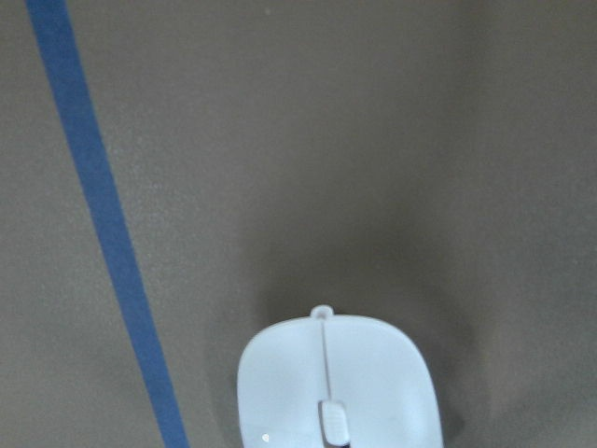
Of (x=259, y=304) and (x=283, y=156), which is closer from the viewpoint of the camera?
(x=283, y=156)

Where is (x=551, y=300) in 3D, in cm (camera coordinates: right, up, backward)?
(7.2, -2.1, -12.3)

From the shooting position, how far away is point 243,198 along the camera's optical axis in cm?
12.0

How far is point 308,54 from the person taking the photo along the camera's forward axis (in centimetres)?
10.1

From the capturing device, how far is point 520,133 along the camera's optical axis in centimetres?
10.4

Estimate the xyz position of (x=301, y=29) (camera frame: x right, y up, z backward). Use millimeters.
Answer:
(1, 45, -99)

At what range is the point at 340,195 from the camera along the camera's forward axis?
4.58 inches

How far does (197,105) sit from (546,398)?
5.48 inches

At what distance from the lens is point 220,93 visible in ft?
0.354

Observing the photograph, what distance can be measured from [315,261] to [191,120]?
5.2 centimetres

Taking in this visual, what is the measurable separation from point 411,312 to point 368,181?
4.4cm

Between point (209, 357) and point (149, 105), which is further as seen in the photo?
point (209, 357)

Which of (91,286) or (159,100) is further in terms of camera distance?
(91,286)

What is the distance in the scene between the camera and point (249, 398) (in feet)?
0.427

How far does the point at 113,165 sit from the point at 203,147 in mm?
27

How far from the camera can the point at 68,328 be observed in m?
0.149

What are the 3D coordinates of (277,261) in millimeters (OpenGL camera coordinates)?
(-6, -11, -128)

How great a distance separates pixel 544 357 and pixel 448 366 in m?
0.029

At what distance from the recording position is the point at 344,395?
4.90 inches

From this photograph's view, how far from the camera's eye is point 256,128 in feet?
0.363

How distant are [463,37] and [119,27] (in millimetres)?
80
